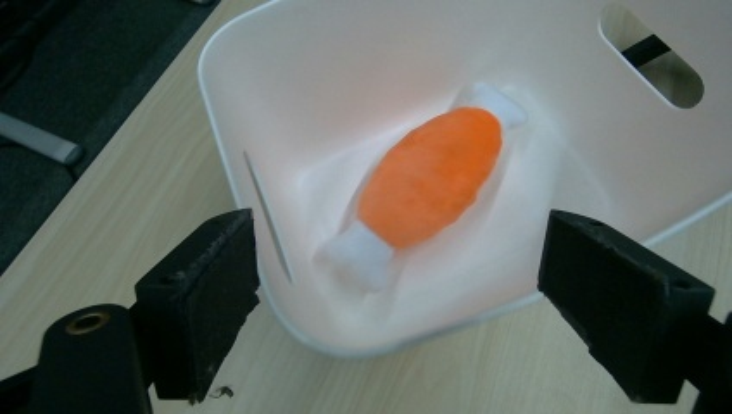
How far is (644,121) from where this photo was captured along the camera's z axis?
0.249m

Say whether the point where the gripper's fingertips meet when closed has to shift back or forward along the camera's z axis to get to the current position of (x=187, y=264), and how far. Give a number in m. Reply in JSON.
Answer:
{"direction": "back", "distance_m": 0.044}

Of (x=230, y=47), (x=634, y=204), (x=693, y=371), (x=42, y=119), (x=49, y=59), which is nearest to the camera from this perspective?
(x=693, y=371)

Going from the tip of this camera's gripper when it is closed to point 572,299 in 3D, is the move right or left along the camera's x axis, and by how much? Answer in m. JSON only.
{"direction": "right", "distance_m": 0.039}

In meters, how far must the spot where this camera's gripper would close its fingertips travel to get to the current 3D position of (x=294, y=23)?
0.161

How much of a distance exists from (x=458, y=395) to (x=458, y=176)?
151 millimetres

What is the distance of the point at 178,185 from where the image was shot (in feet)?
1.088

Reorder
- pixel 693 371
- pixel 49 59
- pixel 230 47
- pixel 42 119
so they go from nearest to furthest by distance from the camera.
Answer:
1. pixel 693 371
2. pixel 230 47
3. pixel 42 119
4. pixel 49 59

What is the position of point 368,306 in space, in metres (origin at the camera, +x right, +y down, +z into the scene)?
(0.002, 0.073, 0.279)

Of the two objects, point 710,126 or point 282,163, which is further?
point 282,163

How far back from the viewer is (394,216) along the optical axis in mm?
268

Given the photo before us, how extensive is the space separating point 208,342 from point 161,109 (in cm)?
36.2

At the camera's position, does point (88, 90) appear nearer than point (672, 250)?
No

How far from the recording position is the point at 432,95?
31.9 cm

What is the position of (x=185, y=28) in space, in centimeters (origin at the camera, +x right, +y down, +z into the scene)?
(-64.3, -63.7, 132.4)

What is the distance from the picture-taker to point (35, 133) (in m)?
1.131

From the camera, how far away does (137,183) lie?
1.102ft

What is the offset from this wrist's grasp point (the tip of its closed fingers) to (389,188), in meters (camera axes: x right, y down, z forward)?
(0.007, -0.021, 0.156)

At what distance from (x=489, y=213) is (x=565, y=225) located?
21.5 centimetres

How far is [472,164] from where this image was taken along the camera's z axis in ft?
0.890

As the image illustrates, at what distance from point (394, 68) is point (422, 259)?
0.147 m

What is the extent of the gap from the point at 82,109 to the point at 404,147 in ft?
4.517

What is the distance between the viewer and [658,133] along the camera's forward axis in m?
0.242

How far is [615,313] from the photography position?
0.075 metres

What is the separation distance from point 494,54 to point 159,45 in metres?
1.367

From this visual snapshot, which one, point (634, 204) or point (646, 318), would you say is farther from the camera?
point (634, 204)

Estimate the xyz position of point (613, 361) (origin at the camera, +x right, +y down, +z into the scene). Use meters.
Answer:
(0.050, 0.031, 0.075)
